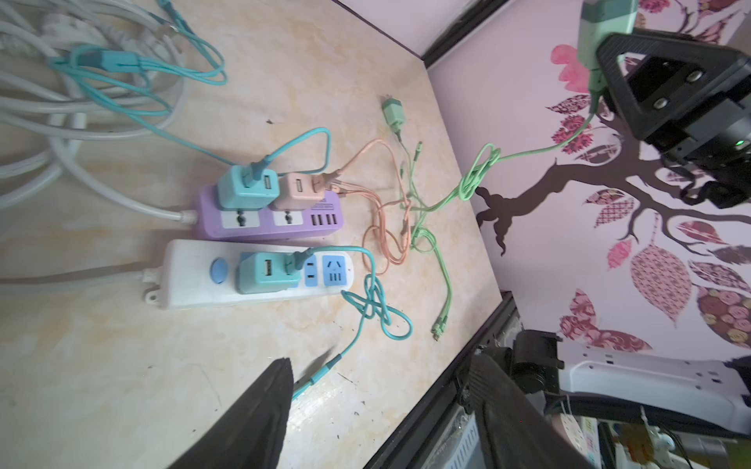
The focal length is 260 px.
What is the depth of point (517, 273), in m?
0.770
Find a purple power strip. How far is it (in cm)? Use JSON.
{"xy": [223, 225], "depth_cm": 24.0}
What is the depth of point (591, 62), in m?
0.218
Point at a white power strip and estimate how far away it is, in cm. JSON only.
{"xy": [191, 289], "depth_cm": 21.1}
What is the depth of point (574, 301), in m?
0.688
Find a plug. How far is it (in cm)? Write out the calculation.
Location: (264, 276)
Edges: (237, 274), (297, 270)
Apparent size = sqrt((297 - 237)^2 + (274 - 270)^2) = 60 px
Actual size: about 5.2 cm
Depth = focal length * actual size / apparent size = 260 * 5.2 / 60 = 22.5 cm
